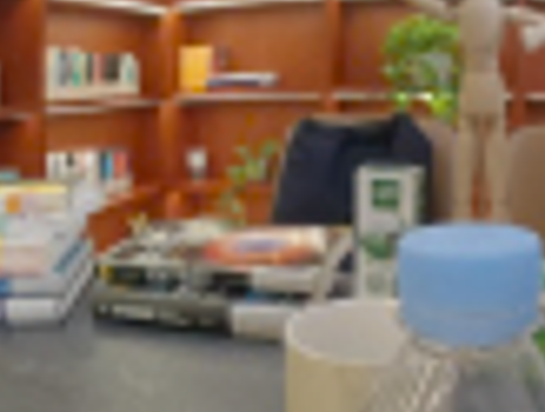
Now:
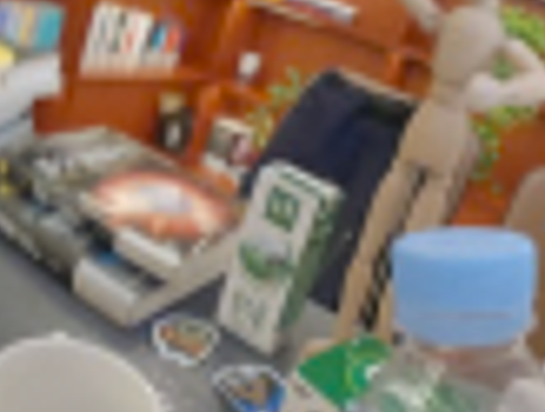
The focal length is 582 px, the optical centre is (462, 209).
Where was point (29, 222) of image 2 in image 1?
[162, 299]
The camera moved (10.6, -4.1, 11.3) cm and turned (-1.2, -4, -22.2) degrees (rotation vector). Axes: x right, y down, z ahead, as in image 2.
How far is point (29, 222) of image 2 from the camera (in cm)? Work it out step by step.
Same point in image 1: (162, 299)
Lens distortion: too large to triangulate
Estimated depth ≈ 36.9 cm
